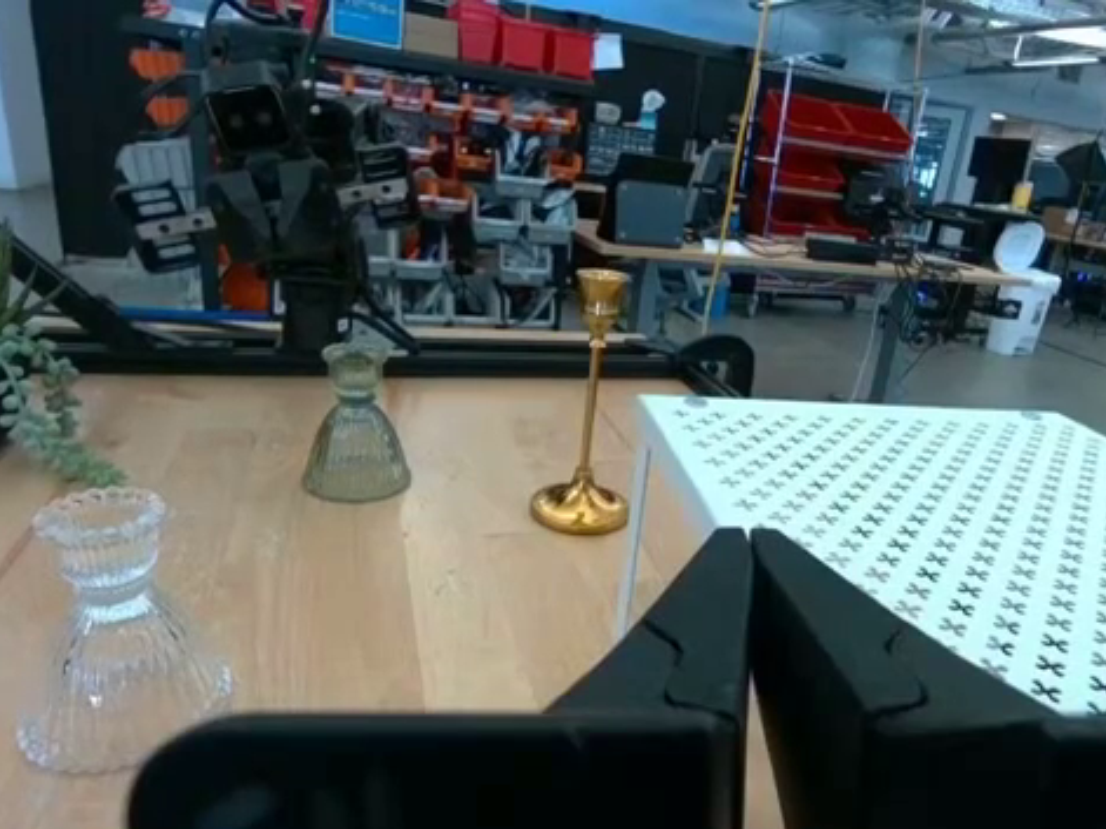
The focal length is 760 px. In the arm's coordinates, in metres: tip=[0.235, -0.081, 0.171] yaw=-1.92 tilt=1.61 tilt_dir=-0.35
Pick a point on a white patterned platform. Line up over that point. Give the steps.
White patterned platform: at (1104, 583)
Going straight down, the gripper lands: below the picture
Error right in the picture ≈ 0.124 m
Error up in the picture ≈ 0.097 m
Picture right, in the arm's axes = (cos(yaw), sin(yaw)) = (cos(-1.92), sin(-1.92)) = (-0.342, -0.940)
Picture up, in the arm's axes = (-sin(yaw), cos(yaw)) = (0.940, -0.342)
Move = error right · picture right + error up · picture up = 0.124 · (-0.342, -0.940) + 0.097 · (0.940, -0.342) = (0.049, -0.150) m
New position = tip + move = (0.235, -0.081) + (0.049, -0.150) = (0.284, -0.231) m
Distance to move = √(0.049² + (-0.150)²) = 0.158 m
Lined up before moving (within 0.02 m)? 0.158 ≥ 0.02, so no
